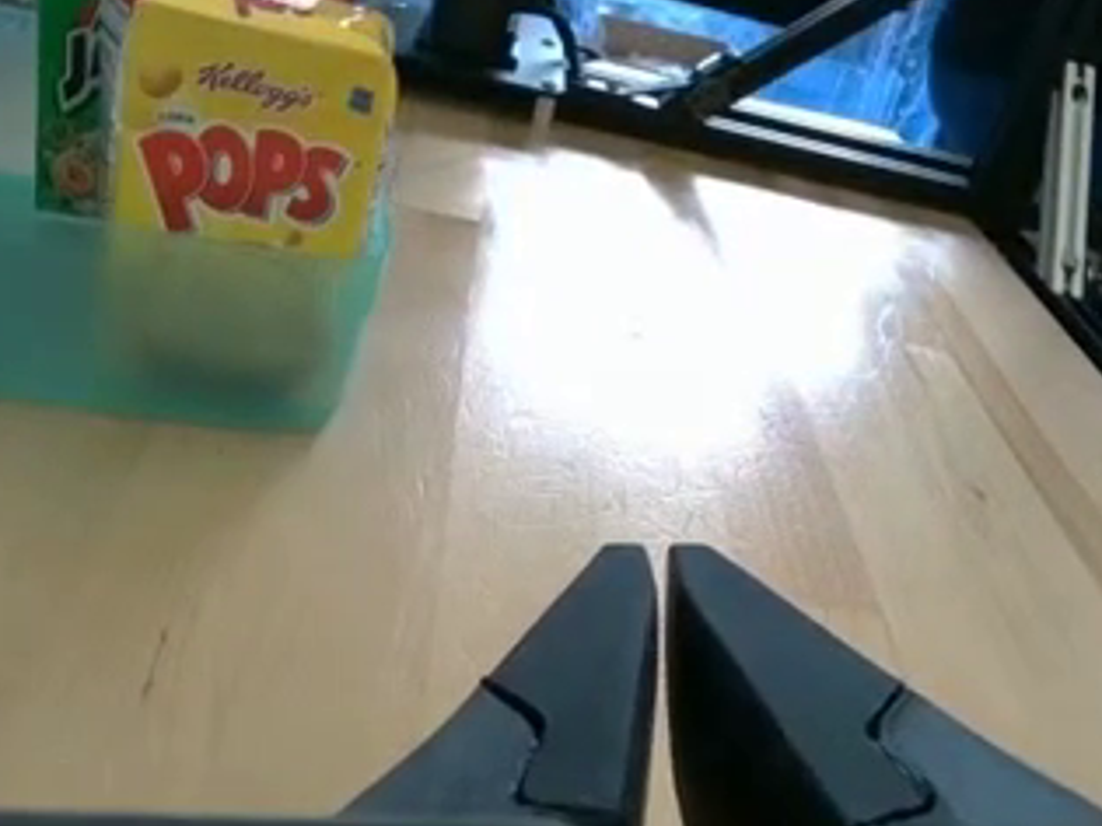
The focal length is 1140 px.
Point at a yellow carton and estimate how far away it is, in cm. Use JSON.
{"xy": [250, 64], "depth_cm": 31.8}
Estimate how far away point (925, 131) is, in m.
0.835
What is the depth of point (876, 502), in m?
0.418
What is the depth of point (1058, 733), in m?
0.331
